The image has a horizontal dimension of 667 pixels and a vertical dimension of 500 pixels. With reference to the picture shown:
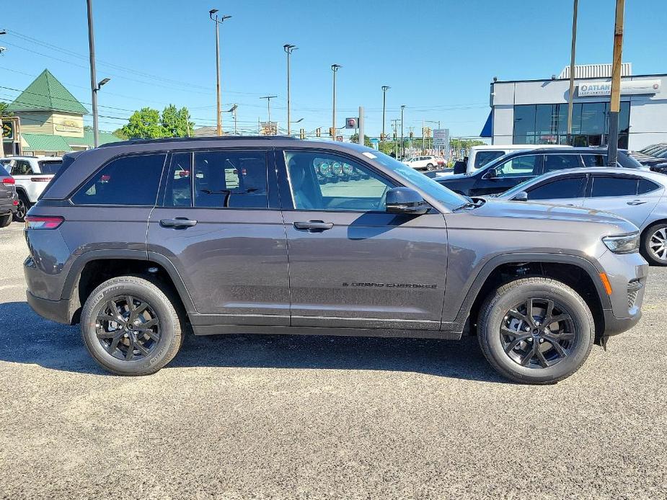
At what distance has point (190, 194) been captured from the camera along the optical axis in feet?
15.5

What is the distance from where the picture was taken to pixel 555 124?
4488cm

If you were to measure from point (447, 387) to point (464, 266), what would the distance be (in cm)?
88

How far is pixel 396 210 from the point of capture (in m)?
4.32

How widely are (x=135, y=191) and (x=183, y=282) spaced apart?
834 mm

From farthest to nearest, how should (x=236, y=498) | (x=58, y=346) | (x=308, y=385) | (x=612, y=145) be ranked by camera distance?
1. (x=612, y=145)
2. (x=58, y=346)
3. (x=308, y=385)
4. (x=236, y=498)

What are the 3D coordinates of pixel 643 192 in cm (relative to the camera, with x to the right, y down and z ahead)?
(464, -87, 922)

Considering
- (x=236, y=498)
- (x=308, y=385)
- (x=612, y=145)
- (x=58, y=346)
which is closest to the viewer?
(x=236, y=498)

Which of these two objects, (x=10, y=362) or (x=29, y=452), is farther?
(x=10, y=362)

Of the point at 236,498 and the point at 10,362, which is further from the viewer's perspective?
the point at 10,362

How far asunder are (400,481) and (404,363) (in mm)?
1845

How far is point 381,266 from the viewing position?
14.5 ft

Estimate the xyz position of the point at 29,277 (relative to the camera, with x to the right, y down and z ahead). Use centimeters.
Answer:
(-244, 22, 494)

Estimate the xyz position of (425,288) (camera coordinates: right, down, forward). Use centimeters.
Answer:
(66, 28, 441)

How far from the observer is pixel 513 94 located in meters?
45.0

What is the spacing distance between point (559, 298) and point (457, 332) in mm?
753

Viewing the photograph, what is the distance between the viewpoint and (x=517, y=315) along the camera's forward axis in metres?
4.41

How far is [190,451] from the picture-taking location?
139 inches

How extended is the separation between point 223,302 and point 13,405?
1.58 m

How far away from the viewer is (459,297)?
4.41 m

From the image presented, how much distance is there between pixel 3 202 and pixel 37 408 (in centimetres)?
1171

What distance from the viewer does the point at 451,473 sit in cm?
322

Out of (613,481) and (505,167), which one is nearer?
(613,481)
